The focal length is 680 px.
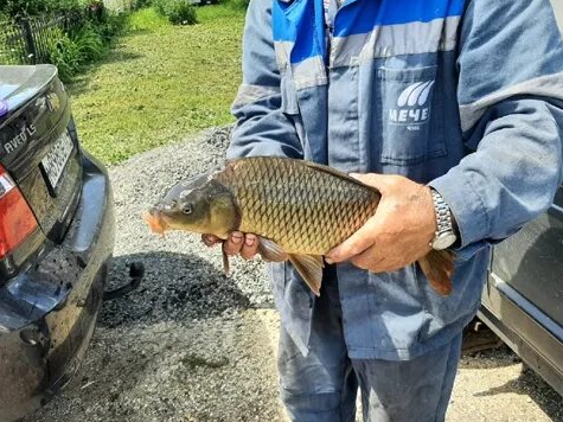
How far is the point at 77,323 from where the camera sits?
2.78 m

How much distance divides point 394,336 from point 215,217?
24.9 inches

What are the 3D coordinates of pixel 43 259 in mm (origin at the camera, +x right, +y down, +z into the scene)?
(-949, 192, 2703)

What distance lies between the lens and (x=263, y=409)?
3.10 metres

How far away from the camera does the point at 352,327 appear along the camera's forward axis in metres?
1.98

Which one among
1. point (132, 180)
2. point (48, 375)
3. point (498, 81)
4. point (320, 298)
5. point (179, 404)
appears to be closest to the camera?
point (498, 81)

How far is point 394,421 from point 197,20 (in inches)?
943

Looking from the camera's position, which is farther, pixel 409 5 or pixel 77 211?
pixel 77 211

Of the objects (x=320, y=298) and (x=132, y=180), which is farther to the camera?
(x=132, y=180)

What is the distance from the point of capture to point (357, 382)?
245 centimetres

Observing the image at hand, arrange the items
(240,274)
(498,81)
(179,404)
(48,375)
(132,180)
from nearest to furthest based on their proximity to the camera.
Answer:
1. (498,81)
2. (48,375)
3. (179,404)
4. (240,274)
5. (132,180)

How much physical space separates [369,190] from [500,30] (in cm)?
48

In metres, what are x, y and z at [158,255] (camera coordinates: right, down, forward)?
(-0.84, 0.30, 4.59)

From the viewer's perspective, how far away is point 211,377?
333cm

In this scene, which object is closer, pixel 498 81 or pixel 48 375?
pixel 498 81

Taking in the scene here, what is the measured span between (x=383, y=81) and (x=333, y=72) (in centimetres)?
14

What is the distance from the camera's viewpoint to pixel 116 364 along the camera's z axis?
11.4 feet

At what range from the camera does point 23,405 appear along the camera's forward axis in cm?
253

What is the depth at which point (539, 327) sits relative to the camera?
2.51m

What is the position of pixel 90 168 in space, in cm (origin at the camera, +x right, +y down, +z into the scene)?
(-103, -23, 367)

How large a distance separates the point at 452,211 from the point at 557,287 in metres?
1.10

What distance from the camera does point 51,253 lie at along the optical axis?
2.78 meters

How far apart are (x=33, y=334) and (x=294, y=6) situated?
4.99 ft
